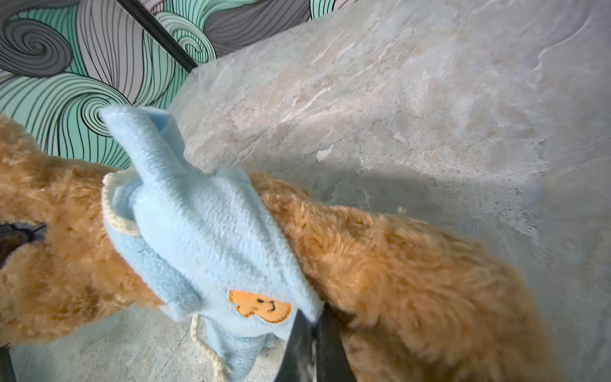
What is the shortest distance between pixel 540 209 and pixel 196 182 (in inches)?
8.22

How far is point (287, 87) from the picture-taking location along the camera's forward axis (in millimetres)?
362

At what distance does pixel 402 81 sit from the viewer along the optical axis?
0.822ft

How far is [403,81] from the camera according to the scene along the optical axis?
0.250 m

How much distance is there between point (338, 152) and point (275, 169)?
88 millimetres

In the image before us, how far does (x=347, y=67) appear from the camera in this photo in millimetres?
309

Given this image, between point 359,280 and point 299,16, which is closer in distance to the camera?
point 359,280

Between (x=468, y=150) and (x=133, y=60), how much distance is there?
795 mm

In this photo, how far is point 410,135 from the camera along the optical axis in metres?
0.214

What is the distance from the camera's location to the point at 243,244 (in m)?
0.083

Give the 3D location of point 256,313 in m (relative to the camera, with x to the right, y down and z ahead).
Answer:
(-0.025, 0.051, 0.094)

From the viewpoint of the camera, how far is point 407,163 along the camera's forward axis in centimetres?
20.2

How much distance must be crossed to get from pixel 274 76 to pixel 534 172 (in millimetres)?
386

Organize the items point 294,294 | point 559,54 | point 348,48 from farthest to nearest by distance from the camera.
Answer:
point 348,48, point 559,54, point 294,294

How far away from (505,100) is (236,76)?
0.482 meters

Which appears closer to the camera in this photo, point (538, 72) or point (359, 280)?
point (359, 280)

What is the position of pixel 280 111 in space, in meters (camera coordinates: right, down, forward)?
(-0.053, -0.113, 0.339)

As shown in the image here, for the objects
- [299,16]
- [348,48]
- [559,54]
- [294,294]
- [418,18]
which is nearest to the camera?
[294,294]

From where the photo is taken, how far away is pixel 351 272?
8.1 centimetres

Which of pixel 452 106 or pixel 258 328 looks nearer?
pixel 258 328

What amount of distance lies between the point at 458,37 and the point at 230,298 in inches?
12.67

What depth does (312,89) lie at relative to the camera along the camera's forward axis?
0.325m

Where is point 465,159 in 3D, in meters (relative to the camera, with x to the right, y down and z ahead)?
(0.126, -0.022, 0.180)
